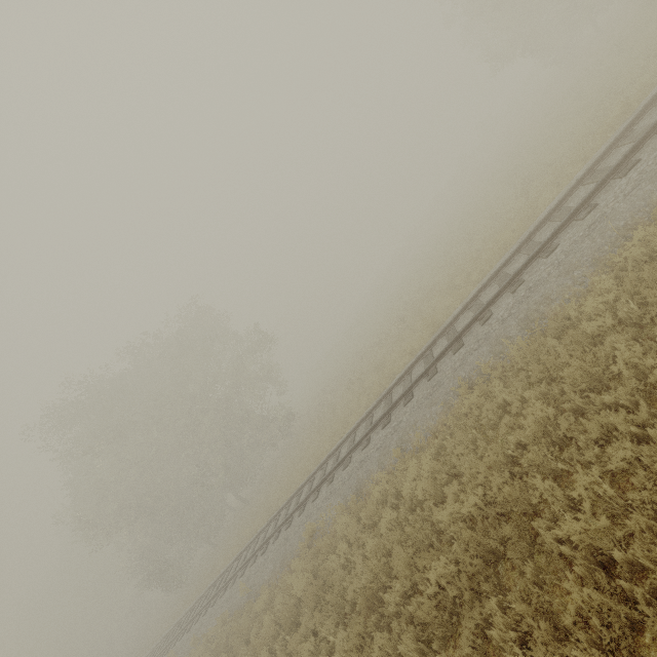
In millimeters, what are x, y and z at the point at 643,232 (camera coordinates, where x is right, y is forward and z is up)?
(6211, 6484, 1895)

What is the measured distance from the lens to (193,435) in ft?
87.1

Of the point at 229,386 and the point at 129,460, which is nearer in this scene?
the point at 129,460

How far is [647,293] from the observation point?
18.0 ft

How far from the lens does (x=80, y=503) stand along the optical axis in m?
29.3

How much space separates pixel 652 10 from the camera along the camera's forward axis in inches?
655

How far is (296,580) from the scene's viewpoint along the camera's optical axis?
1015 centimetres

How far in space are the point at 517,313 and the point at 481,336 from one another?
1.18 m

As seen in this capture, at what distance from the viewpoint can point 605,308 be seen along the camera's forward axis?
6523 millimetres

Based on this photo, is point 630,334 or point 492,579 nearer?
point 492,579

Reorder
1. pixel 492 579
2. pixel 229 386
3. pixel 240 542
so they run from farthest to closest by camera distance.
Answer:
pixel 229 386 > pixel 240 542 > pixel 492 579

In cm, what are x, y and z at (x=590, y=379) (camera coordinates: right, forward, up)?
(454, 568, -88)

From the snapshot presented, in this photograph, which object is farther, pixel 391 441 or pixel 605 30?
pixel 605 30

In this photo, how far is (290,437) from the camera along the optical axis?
33.0 meters

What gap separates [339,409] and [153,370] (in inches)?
706

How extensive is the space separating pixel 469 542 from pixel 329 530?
284 inches

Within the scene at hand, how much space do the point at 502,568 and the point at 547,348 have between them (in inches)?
164

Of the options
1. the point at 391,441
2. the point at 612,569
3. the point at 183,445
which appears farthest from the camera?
the point at 183,445

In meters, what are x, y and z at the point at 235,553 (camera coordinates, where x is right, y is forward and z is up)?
(-5.93, 20.98, -14.39)

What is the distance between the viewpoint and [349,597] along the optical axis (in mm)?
7625

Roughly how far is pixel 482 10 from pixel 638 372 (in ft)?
114
